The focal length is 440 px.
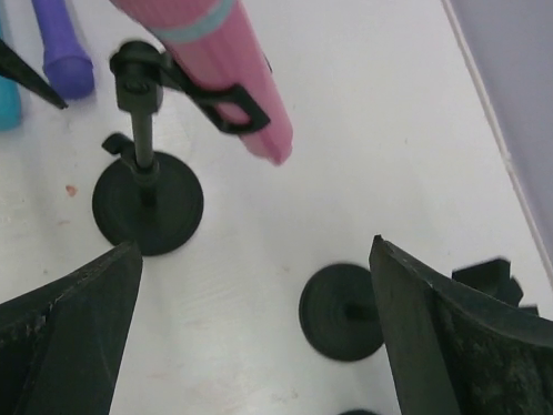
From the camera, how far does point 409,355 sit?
112 millimetres

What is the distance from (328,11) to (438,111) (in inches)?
7.92

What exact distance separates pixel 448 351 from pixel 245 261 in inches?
16.00

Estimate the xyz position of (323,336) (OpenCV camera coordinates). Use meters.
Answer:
(0.052, 0.142, 0.482)

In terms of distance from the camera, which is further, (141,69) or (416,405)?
(141,69)

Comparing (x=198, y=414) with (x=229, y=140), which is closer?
(x=198, y=414)

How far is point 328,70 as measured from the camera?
22.00 inches

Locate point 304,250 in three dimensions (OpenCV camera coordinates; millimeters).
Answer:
(32, 49, 505)

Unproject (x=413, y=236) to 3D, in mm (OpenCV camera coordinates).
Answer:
(170, 36, 544)

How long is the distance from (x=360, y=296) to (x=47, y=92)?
38.5cm

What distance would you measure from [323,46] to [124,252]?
49.6 centimetres

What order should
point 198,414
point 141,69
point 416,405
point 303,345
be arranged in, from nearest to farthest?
point 416,405 → point 141,69 → point 198,414 → point 303,345

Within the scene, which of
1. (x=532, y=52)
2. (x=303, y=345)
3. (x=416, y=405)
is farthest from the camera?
(x=532, y=52)

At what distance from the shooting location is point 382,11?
23.61 inches

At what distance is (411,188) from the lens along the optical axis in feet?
1.828

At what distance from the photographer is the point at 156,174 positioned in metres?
0.346

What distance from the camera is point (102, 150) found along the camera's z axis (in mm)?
469

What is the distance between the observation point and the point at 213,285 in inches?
18.60

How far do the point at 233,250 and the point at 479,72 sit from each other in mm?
439

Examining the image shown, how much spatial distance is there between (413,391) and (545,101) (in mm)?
564

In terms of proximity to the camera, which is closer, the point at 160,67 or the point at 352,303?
the point at 160,67

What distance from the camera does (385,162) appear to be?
21.84 inches

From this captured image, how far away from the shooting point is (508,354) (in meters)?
0.065
